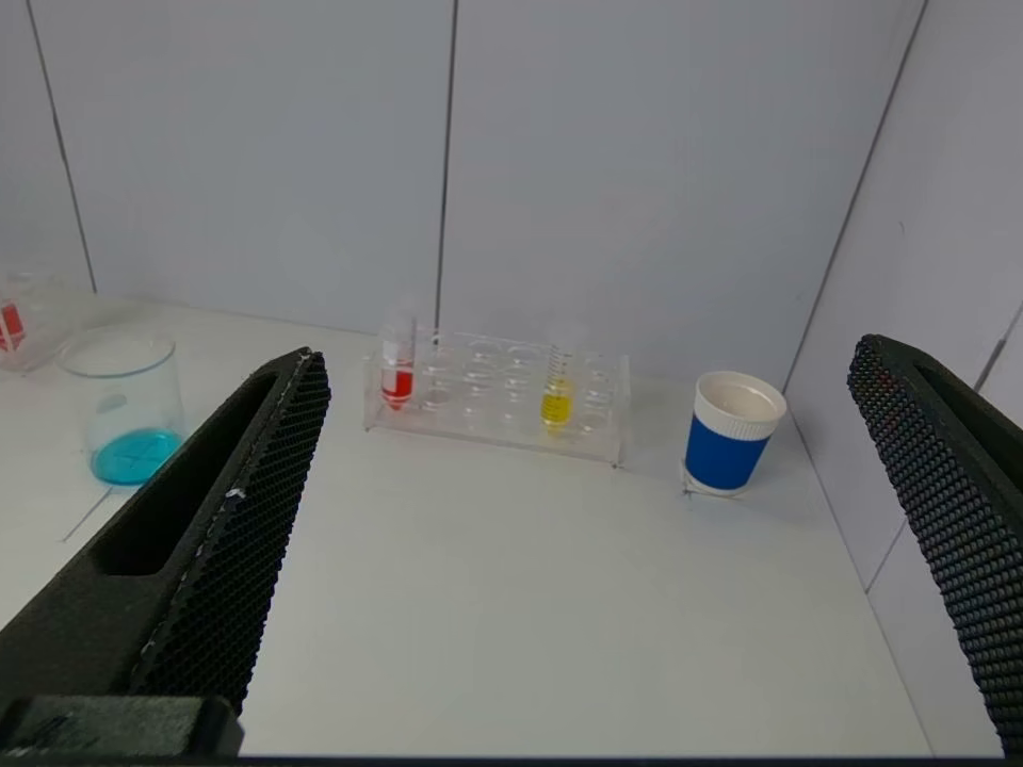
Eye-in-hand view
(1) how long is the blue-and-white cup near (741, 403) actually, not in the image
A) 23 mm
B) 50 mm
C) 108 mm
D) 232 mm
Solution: C)
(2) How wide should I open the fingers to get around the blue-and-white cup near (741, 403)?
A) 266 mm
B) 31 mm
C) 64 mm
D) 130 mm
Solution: C)
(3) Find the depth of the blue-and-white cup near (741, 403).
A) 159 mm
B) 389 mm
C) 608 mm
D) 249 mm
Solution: C)
